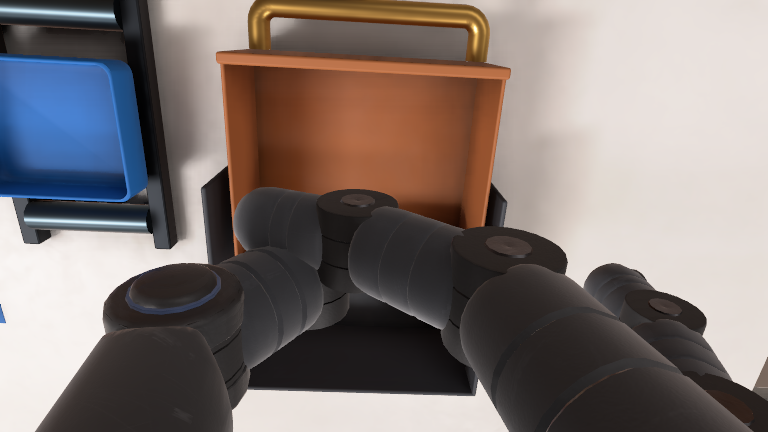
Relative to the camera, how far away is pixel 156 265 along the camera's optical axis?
46.0 centimetres

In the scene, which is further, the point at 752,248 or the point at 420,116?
the point at 752,248

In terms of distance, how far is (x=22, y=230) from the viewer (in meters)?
0.424

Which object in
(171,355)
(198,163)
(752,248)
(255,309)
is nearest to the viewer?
(171,355)

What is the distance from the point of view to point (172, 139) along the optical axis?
0.413 metres

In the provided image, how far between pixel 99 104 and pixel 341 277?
35.9 cm

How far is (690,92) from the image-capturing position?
0.405m

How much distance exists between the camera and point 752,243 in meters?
0.463

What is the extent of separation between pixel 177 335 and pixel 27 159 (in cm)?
41.4

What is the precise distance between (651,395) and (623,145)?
42.7 centimetres

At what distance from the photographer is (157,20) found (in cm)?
37.6

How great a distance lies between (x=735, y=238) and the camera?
0.460 metres

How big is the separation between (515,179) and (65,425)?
414mm

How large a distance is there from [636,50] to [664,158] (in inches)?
4.25

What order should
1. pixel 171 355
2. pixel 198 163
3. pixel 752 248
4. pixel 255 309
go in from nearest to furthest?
pixel 171 355, pixel 255 309, pixel 198 163, pixel 752 248

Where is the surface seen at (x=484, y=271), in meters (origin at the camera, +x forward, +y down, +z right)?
(0.083, 0.010, 0.019)

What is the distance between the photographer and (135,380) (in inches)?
2.70

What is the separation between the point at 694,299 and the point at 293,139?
0.457 m

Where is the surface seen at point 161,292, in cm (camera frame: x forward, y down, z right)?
(8.8, 1.5, -4.4)

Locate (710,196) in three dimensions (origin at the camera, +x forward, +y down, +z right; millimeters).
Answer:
(443, -19, 324)

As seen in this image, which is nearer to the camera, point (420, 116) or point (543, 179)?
point (420, 116)

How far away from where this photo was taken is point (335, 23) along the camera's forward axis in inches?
14.91

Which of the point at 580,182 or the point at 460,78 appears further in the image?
the point at 580,182
